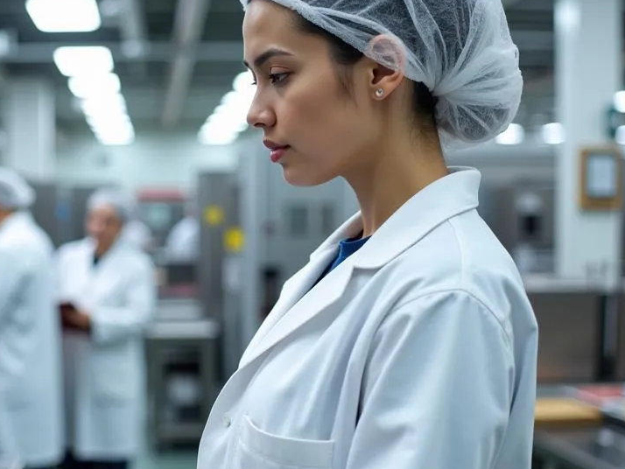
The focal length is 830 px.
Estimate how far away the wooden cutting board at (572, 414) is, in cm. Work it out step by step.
Endpoints: (534, 412), (600, 412)
True size ≈ 22.2 cm
Size in the image = 600 - 534 = 66 px
Depth = focal length · true size / size in the image = 830 · 22.2 / 66 = 279.2 cm
